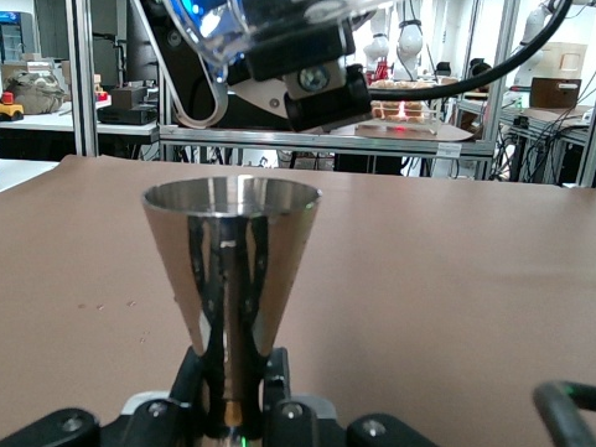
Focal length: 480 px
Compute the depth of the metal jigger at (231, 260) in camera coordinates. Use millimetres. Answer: I'd estimate 104 millimetres.
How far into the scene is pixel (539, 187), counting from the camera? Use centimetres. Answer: Its depth is about 109.9 centimetres.
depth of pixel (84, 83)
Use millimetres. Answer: Its depth is about 1048 millimetres.
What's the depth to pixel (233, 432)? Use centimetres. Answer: Its depth is about 13.3 centimetres.
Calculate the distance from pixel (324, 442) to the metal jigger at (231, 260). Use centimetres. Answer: Best guess: 5.0 centimetres.
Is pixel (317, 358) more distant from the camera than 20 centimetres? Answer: Yes.
